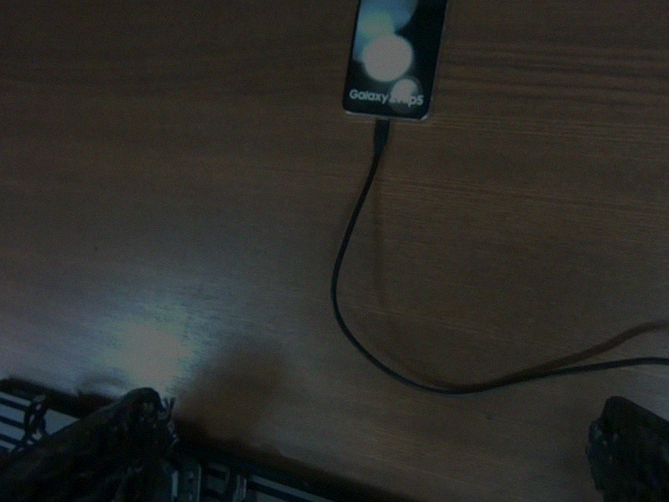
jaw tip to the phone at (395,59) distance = 303 mm
